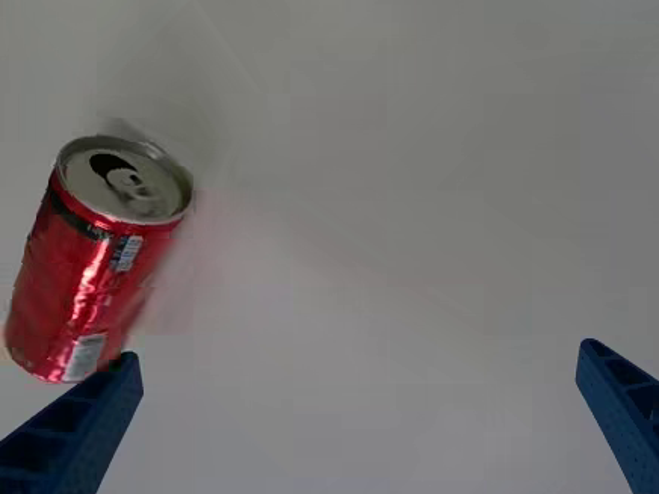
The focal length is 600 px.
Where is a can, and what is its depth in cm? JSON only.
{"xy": [95, 257], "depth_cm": 21.9}
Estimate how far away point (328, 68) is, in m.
0.213
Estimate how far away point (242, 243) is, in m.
0.250
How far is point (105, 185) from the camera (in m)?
0.225
